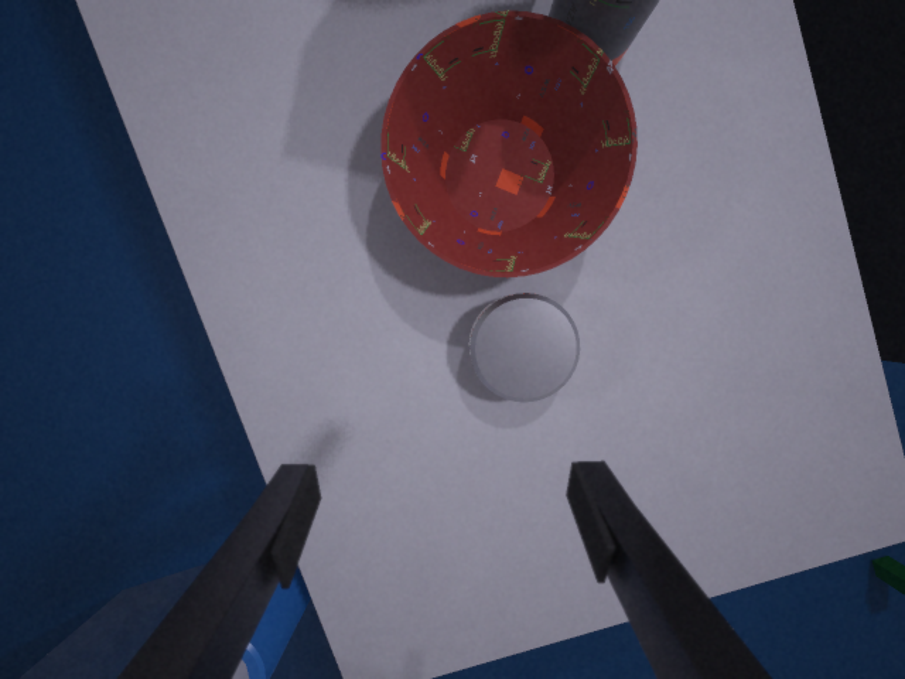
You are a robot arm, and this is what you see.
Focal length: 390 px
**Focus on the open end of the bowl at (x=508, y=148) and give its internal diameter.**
16 centimeters

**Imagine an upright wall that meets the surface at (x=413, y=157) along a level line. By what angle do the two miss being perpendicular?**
57°

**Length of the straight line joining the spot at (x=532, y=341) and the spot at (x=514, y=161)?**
15 centimeters

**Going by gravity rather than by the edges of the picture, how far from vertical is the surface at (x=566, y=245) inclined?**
33°

